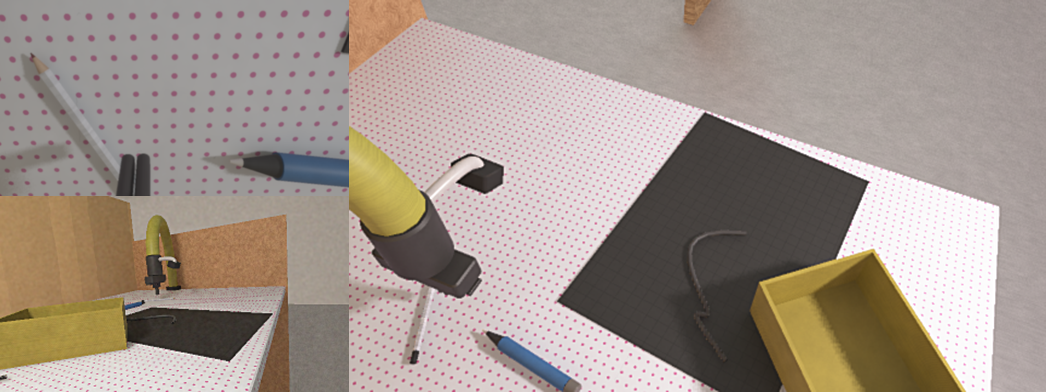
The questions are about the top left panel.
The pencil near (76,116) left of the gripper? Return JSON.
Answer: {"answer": true}
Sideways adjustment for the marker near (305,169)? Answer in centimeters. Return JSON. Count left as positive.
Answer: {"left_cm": -10.1}
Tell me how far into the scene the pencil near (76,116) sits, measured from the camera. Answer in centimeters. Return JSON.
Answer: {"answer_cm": 14.1}
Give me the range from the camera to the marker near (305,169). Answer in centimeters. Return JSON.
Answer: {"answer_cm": 14.7}
